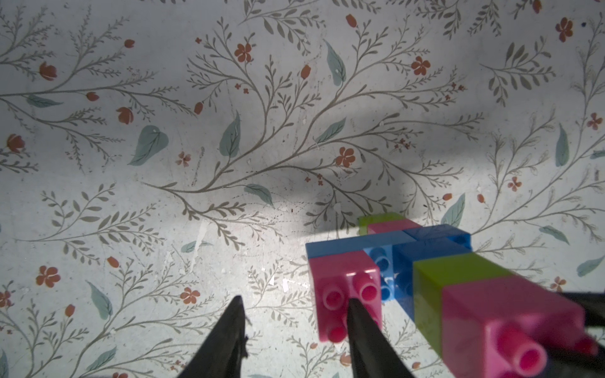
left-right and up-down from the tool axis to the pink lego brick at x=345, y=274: 20 mm right; 11 mm up
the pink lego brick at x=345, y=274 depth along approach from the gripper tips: 9 mm
